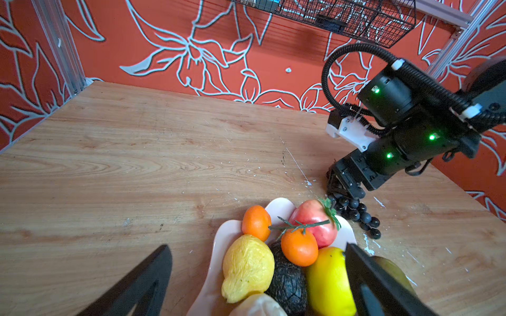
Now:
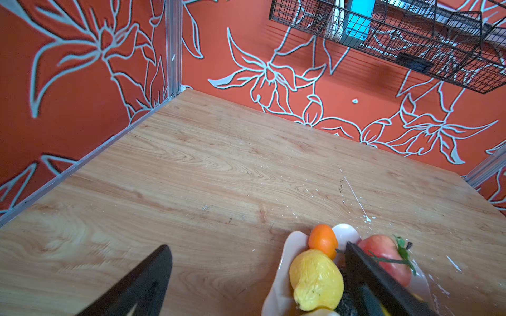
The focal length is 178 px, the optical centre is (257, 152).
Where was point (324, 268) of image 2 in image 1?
[252, 253]
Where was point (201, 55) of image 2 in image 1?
[100, 37]
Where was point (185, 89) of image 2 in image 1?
[92, 83]
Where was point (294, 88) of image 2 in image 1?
[225, 64]
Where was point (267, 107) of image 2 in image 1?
[201, 89]
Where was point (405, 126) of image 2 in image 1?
[336, 87]
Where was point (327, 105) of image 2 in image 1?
[263, 78]
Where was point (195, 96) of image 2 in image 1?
[107, 90]
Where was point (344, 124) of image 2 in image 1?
[283, 95]
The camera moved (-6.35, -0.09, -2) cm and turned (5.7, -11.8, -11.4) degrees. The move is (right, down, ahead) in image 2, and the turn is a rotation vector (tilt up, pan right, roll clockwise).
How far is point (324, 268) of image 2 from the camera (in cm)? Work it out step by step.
In image 1: (252, 253)
Lens distortion: small, but non-square pixels can throw off triangulation
Estimated depth ~ 19.4 cm
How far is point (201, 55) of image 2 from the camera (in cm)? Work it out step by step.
In image 1: (100, 37)
Lens distortion: small, but non-square pixels can throw off triangulation
Estimated depth ~ 59.2 cm
